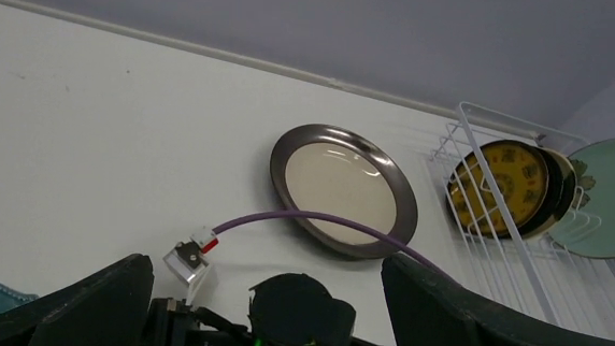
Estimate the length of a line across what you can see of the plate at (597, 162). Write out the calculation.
Physical size ≈ 18.6 cm
Edge pixels: (586, 147), (586, 256)
Size in the image = 256 - 147 = 109 px
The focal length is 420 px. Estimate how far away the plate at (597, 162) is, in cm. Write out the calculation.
Distance = focal length * physical size / size in the image = 420 * 18.6 / 109 = 71.7 cm
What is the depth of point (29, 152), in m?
0.452
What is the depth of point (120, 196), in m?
0.463
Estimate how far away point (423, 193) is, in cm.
66.8
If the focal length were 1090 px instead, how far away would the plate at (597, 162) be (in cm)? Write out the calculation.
Distance = focal length * physical size / size in the image = 1090 * 18.6 / 109 = 186.0 cm
